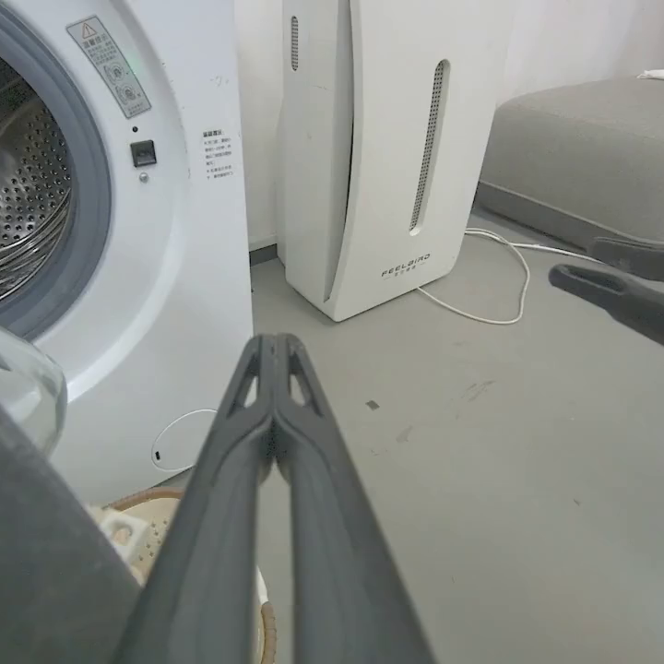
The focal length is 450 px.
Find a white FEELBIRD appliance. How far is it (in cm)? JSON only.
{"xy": [396, 61], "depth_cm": 67.8}
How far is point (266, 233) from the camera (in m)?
1.17
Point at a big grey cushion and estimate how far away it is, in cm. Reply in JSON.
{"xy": [634, 158], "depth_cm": 94.9}
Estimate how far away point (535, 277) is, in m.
1.10
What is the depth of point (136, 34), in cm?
36.2
